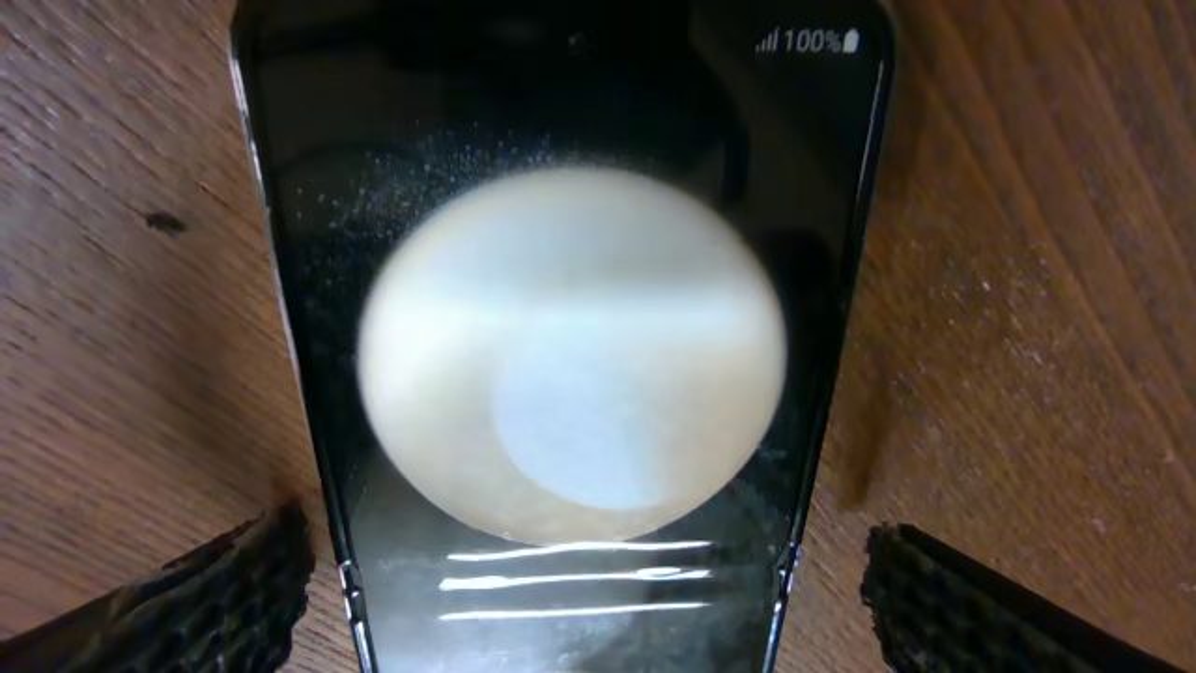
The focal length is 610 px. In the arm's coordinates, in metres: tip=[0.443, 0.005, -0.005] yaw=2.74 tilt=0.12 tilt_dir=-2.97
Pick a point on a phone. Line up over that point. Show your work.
Phone: at (413, 100)
Going straight down, the gripper lands at: (593, 543)
Gap right in the picture: about -0.021 m
Gap up in the picture: about 0.066 m
Picture right, in the arm's axes = (cos(yaw), sin(yaw)) = (cos(2.74), sin(2.74)) = (-0.920, 0.391)
Picture up, in the arm's axes = (-sin(yaw), cos(yaw)) = (-0.391, -0.920)
Move = gap right * picture right + gap up * picture up = -0.021 * (-0.920, 0.391) + 0.066 * (-0.391, -0.920) = (-0.006, -0.069) m
Goal = tip + move = (0.443, 0.005) + (-0.006, -0.069) = (0.437, -0.064) m
Distance to move = sqrt((-0.006)^2 + (-0.069)^2) = 0.069 m
Lined up before moving (within 0.02 m)? 0.069 >= 0.02, so no
